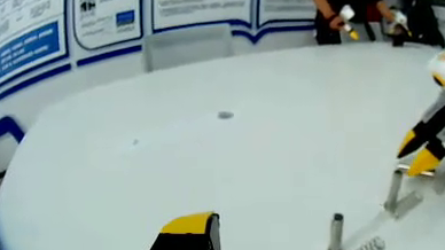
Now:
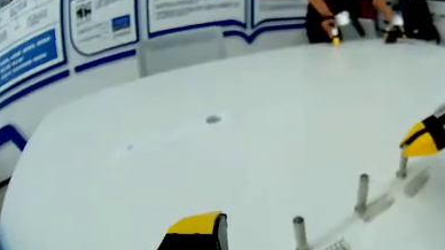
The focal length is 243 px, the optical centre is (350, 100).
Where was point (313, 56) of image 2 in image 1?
[322, 57]
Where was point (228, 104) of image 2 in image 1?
[238, 101]
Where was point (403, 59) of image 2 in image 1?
[410, 62]
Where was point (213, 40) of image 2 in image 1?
[220, 38]
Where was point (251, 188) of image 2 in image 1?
[271, 186]
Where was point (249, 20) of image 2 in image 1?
[254, 20]
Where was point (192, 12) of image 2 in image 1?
[197, 9]
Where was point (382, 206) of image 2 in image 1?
[409, 204]
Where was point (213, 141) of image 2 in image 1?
[226, 137]
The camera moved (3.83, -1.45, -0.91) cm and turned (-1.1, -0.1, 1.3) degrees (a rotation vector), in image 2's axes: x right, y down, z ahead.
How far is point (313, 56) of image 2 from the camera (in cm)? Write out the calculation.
Same point in image 1: (322, 57)
Lens distortion: small
With the camera's turn undone = (322, 57) rotated by (1.1, 0.1, -1.3) degrees = (321, 53)
Shift in x = 321 - 313 = 8 px, too small to triangulate
Depth by eye ≈ 108.4 cm
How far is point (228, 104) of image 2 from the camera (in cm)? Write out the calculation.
Same point in image 1: (238, 101)
Lens distortion: too large to triangulate
Depth by eye ≈ 56.4 cm
